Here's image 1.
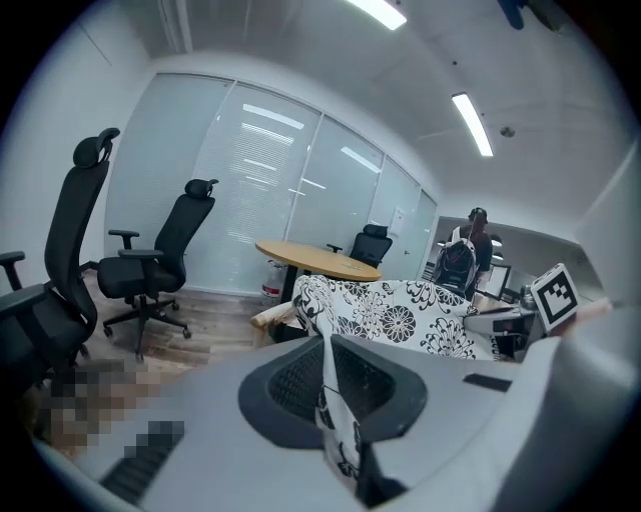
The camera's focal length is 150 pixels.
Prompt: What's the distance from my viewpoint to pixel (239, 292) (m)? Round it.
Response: 1.6 m

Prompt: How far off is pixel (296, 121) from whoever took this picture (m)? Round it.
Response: 1.3 m

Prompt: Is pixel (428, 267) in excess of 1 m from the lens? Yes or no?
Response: Yes

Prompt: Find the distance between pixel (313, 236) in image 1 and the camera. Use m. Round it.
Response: 1.8 m

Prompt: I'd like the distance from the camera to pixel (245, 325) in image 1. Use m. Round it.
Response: 1.2 m

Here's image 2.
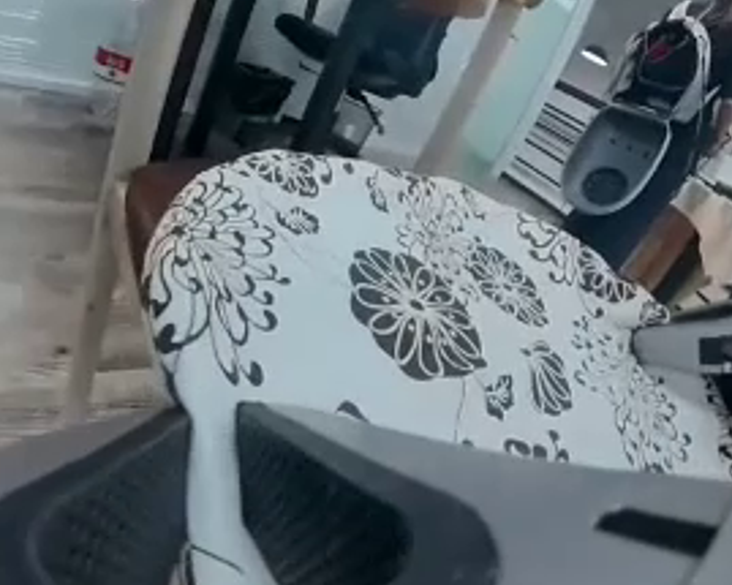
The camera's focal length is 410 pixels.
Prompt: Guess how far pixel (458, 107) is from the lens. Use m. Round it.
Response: 0.4 m

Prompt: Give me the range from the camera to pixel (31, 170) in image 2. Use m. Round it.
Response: 0.7 m

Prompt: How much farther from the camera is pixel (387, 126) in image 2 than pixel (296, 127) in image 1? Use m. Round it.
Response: 0.9 m

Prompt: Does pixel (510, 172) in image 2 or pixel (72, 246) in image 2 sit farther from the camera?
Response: Pixel (510, 172) in image 2

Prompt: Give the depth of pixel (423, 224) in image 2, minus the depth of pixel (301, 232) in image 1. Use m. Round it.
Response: -1.5 m

